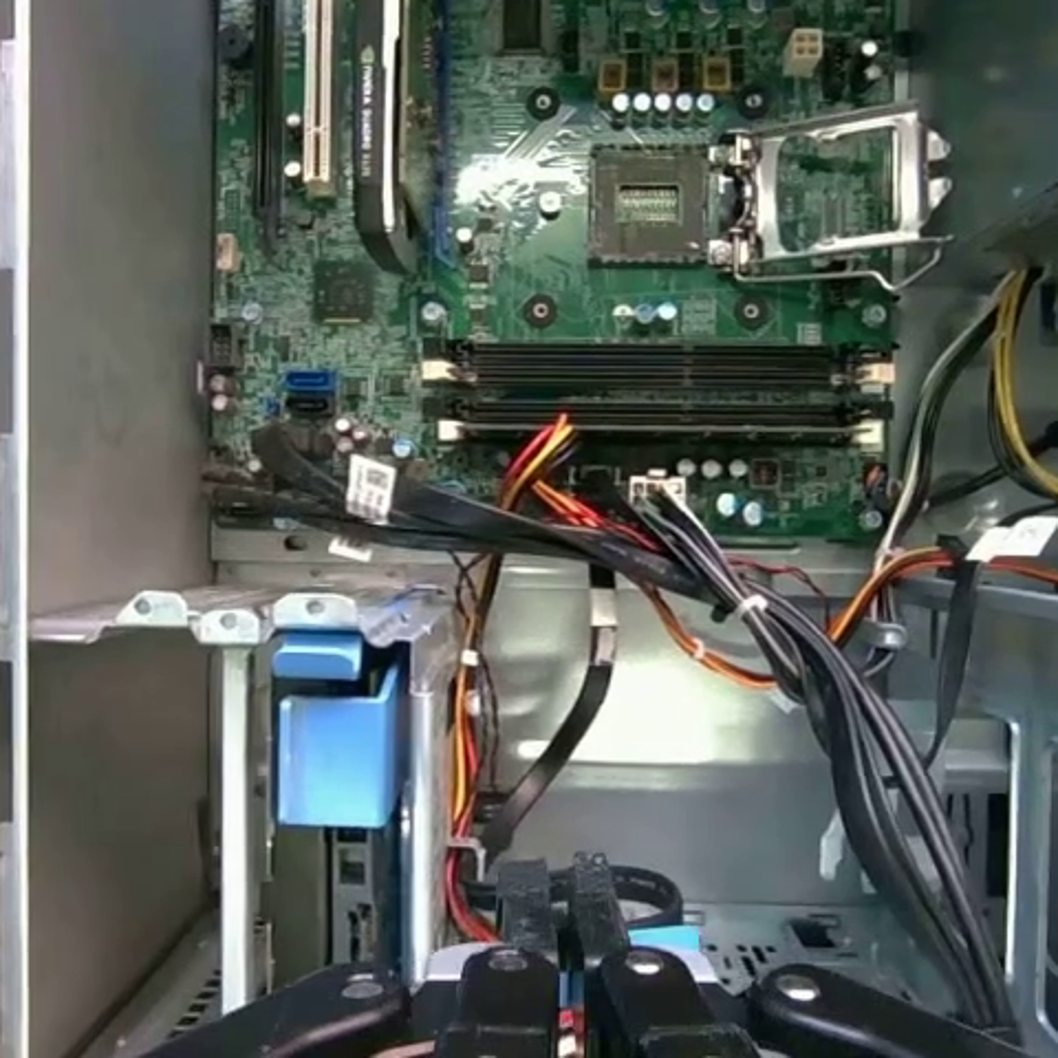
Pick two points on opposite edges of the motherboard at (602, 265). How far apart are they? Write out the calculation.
Actual size ≈ 23.5 cm
Endpoints: (215, 255), (885, 273)
Size in pixels = √((885 - 215)² + (273 - 255)²) = 670 px
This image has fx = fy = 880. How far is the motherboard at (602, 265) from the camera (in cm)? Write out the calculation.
Depth = focal length × actual size / size in pixels = 880 × 23.5 / 670 = 30.9 cm
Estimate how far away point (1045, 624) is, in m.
0.212
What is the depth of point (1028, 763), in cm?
22.0
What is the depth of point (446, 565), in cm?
31.9
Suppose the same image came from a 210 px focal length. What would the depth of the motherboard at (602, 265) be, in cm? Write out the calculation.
Depth = focal length × actual size / size in pixels = 210 × 23.5 / 670 = 7.4 cm
